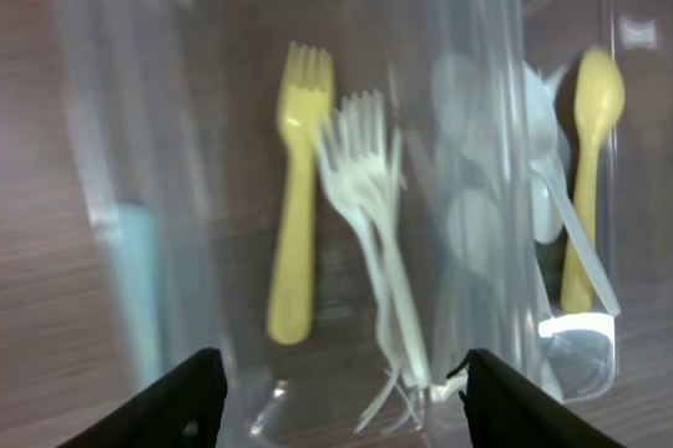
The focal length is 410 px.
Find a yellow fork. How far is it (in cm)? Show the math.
Pixel: (307, 82)
Endpoints: (282, 342), (311, 49)
Size in the image = √((311 − 282)² + (342 − 49)²) = 294 px
True size ≈ 16.1 cm
Depth = focal length × true size ÷ size in the image = 410 × 16.1 ÷ 294 = 22.5 cm
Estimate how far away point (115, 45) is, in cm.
20.4
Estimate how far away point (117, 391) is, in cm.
22.5
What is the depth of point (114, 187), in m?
0.212
